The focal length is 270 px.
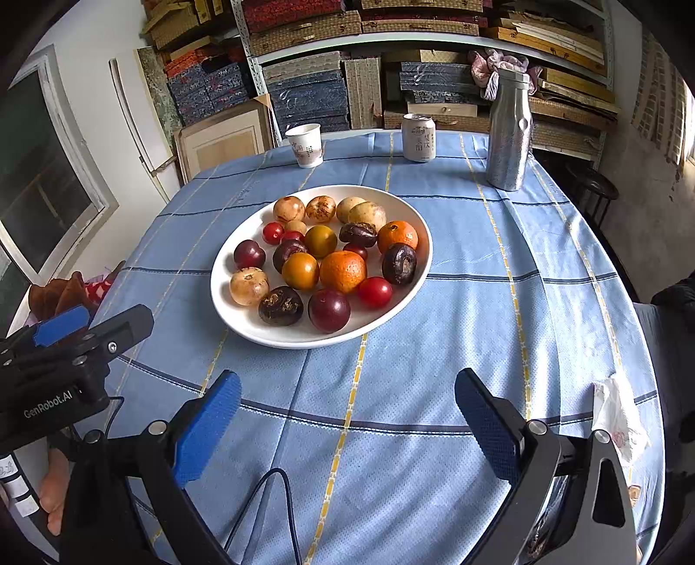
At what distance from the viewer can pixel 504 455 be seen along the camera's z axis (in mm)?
64

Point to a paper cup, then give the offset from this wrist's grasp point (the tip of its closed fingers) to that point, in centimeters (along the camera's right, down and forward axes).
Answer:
[306,144], offset (-8.5, -33.5, 33.5)

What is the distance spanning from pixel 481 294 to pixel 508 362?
80 mm

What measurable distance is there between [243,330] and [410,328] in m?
0.158

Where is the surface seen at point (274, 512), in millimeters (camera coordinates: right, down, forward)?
(-62, 177, 160)

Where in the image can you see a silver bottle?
(508, 131)

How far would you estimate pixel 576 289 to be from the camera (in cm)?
23.6

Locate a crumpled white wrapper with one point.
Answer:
[617, 417]

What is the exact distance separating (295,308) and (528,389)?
226mm

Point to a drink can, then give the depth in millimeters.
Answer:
(418, 137), 412 millimeters

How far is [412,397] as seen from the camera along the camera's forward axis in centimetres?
21.1

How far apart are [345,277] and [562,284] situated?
0.851 ft

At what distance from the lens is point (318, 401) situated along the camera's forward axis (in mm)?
220

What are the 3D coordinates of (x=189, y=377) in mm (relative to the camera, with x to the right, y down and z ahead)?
(-179, 91, 250)

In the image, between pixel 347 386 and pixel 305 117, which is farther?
pixel 305 117

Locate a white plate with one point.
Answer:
[233, 240]

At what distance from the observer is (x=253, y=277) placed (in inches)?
10.61

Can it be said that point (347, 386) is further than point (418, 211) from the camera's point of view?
No

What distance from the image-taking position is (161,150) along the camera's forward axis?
3.654ft

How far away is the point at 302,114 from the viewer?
113.6 cm

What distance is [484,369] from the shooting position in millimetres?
212

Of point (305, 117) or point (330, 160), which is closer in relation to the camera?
point (330, 160)
